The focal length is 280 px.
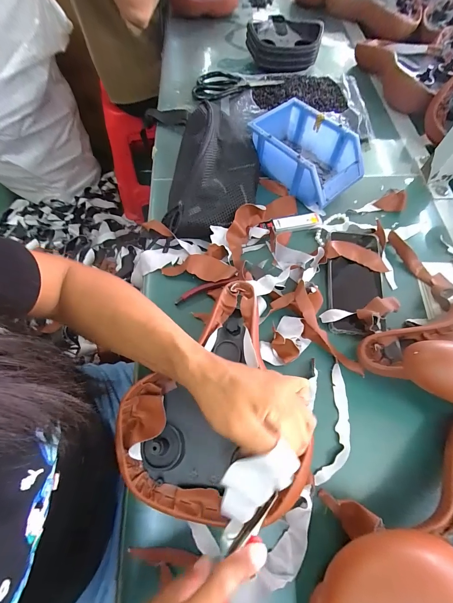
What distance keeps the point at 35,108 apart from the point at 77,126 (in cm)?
22.4

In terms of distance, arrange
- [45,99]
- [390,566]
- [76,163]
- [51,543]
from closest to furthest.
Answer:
1. [390,566]
2. [51,543]
3. [45,99]
4. [76,163]

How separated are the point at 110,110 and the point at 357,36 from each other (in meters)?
0.863

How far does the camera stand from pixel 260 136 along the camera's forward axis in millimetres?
469

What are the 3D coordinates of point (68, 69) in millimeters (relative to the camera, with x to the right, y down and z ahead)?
(-603, -888, 1069)

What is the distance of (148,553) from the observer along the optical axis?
27.9cm

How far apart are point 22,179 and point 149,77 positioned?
0.808 m

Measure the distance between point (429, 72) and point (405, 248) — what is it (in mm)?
445

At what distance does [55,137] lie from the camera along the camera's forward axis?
3.712 feet

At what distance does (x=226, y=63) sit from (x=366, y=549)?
94.4 centimetres

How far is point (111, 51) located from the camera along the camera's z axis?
0.855 meters

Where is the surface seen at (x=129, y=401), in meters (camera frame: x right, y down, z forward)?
(-0.097, 0.101, 0.281)

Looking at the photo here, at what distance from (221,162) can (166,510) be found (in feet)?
1.511

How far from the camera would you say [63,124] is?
1.090 metres

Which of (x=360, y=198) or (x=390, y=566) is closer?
(x=390, y=566)

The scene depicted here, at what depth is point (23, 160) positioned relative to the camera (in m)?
1.092

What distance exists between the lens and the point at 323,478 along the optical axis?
307 mm

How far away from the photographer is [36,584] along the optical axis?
377 millimetres

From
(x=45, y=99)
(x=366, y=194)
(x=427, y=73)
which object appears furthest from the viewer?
(x=45, y=99)

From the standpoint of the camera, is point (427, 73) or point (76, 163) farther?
point (76, 163)

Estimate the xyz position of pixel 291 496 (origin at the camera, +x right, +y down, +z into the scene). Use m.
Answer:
(0.059, 0.175, 0.252)

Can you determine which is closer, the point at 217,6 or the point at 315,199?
the point at 315,199

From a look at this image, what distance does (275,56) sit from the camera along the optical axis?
0.673m
